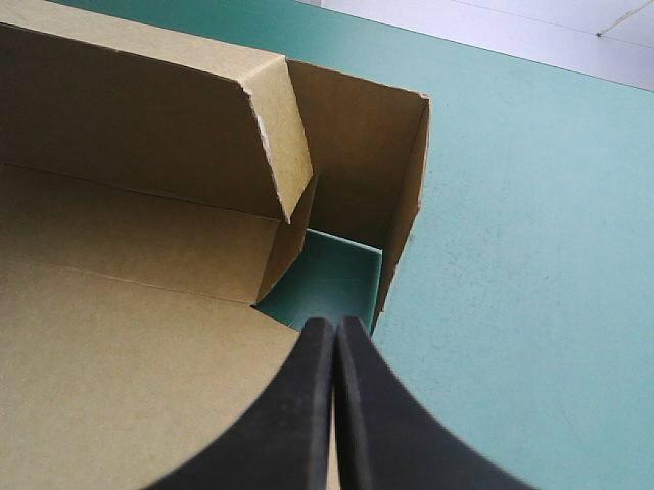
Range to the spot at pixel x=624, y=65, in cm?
232.0 centimetres
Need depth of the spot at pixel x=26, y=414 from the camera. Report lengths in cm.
35.7 centimetres
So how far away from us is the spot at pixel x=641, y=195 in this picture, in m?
0.570 metres
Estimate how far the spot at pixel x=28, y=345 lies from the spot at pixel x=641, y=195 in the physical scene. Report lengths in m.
0.619 metres
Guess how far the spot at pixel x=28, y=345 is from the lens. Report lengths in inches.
15.2 inches
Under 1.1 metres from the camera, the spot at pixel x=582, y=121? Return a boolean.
True
